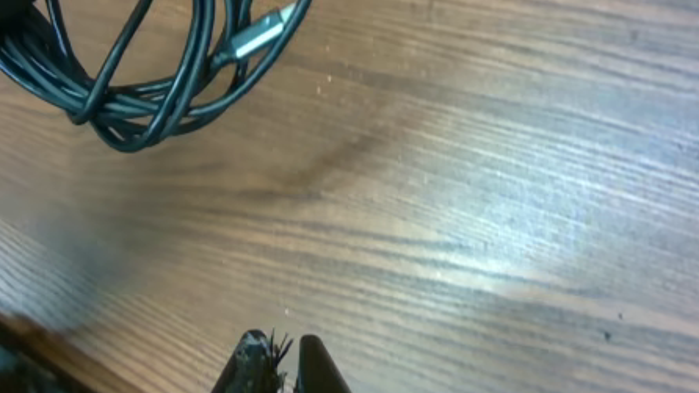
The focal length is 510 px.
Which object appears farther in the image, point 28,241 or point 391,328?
point 28,241

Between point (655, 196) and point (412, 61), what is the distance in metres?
0.157

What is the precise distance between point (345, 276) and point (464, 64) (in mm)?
154

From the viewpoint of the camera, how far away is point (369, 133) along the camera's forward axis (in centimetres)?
33.9

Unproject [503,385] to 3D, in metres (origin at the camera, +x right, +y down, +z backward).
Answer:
(0.085, 0.105, -0.298)

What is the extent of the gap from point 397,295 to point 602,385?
11.5 centimetres

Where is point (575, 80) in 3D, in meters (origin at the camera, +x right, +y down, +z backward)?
(0.129, -0.067, -0.304)

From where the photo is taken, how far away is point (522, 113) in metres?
0.311

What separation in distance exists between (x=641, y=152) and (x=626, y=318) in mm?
88

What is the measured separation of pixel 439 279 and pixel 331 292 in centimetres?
7.0

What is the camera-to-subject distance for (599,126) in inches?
11.71

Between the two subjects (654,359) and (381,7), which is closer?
(654,359)

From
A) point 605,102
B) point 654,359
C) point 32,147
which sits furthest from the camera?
point 32,147

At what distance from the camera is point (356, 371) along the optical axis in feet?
1.065

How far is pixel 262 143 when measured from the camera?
364 millimetres

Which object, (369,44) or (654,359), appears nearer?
(654,359)

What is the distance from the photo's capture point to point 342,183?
34.1 centimetres

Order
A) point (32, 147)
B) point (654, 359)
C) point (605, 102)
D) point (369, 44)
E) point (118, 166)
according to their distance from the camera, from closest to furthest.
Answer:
point (654, 359), point (605, 102), point (369, 44), point (118, 166), point (32, 147)

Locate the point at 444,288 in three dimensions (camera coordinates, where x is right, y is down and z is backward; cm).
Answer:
(5.5, 5.5, -31.4)

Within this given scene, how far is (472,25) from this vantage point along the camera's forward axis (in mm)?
326

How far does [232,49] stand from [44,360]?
0.350 meters

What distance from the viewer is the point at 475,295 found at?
0.308 m

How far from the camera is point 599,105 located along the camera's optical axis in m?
0.298
